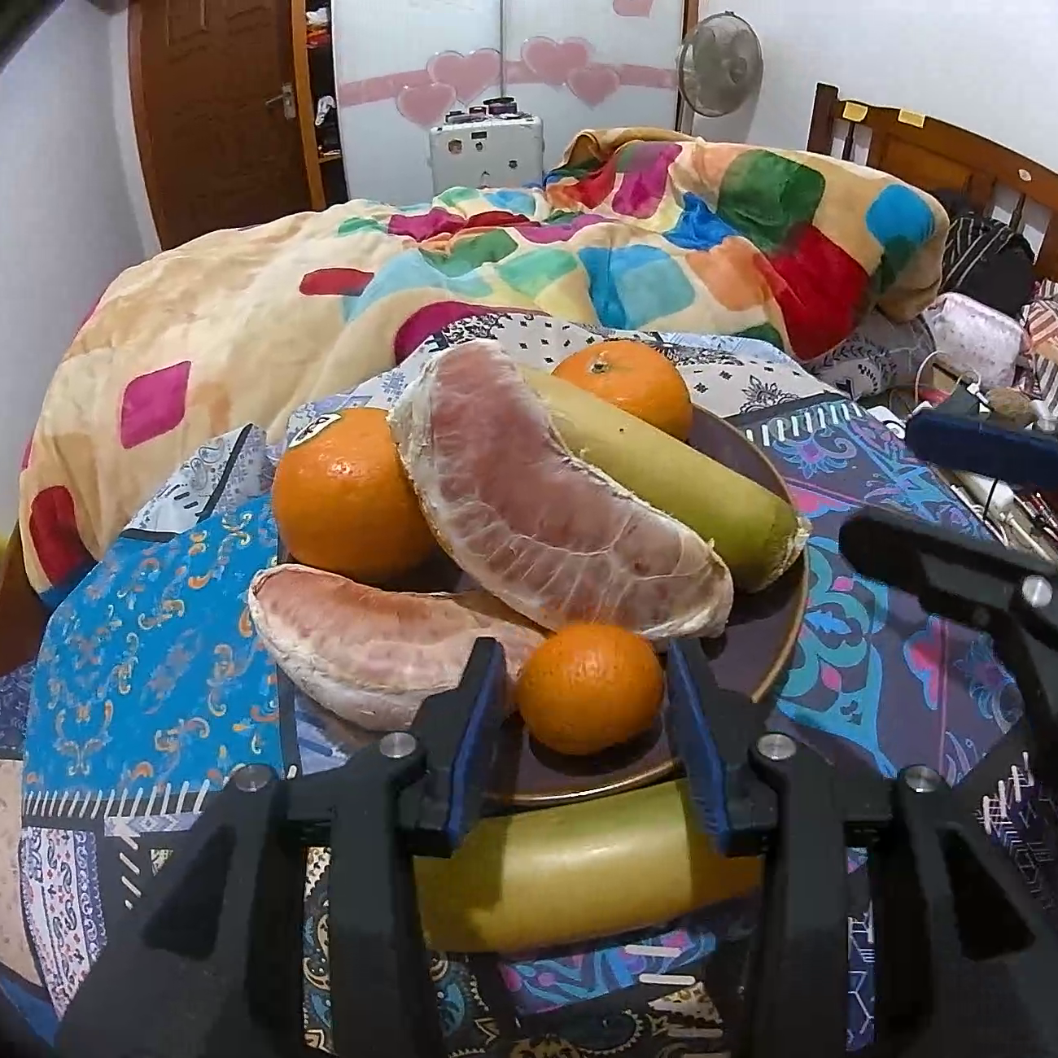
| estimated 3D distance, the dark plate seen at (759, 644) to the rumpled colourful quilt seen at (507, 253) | 519 millimeters. |
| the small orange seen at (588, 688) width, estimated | 36 millimeters. |
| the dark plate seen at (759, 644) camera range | 143 millimeters. |
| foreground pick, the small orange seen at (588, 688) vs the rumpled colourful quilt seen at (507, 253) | The small orange. |
